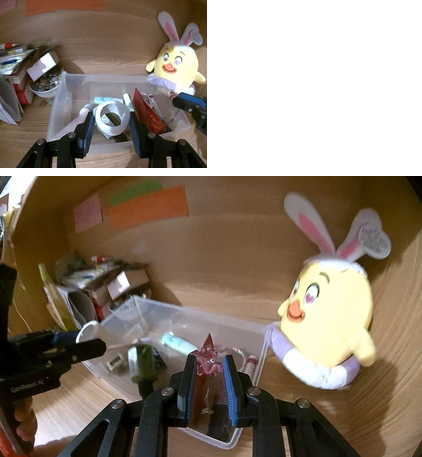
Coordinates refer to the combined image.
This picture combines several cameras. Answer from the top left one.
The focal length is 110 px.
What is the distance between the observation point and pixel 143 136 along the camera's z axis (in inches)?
2.82

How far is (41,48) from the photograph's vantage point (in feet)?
0.703

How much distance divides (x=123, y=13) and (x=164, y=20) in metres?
0.131

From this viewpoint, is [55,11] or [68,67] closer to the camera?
[55,11]

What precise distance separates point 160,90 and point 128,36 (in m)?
0.186

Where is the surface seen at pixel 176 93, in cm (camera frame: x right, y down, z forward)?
(19.6, 2.4, 24.0)

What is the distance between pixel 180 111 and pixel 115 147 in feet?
0.545

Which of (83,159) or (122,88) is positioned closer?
(83,159)

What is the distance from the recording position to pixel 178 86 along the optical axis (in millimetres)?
236

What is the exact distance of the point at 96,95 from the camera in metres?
0.287

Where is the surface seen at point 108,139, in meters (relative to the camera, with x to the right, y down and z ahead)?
(0.010, 0.116, 0.201)

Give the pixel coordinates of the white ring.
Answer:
(112, 118)

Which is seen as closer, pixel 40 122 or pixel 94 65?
pixel 40 122

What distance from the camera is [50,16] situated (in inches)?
8.07

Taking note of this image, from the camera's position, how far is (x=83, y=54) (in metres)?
0.301

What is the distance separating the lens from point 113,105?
13.0cm

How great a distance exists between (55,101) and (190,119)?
38.0 centimetres

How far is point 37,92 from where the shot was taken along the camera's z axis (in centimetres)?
21.3
